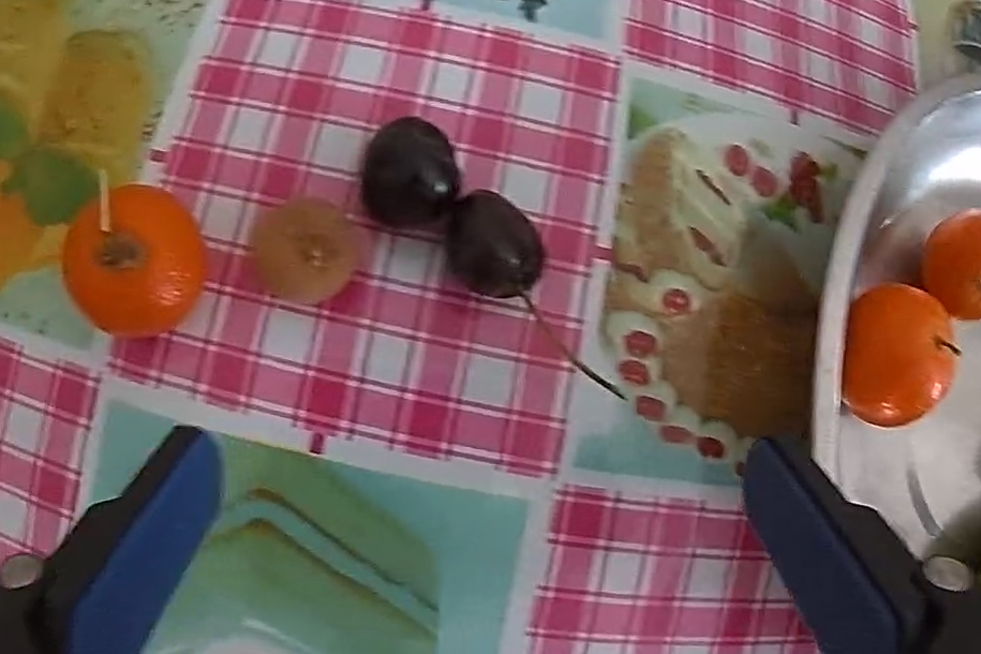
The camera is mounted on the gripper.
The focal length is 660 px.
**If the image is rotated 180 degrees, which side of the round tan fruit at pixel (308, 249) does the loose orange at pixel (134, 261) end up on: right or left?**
right

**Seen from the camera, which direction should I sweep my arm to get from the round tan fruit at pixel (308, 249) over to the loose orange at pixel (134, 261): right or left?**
left

